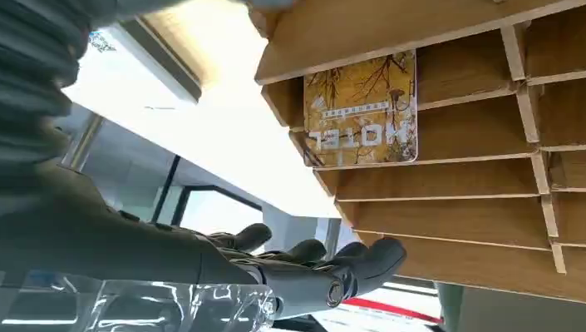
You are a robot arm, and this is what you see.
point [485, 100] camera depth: 0.137 m
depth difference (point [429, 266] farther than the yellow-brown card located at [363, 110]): 0.057 m
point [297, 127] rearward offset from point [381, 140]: 0.035 m
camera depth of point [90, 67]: 0.294 m
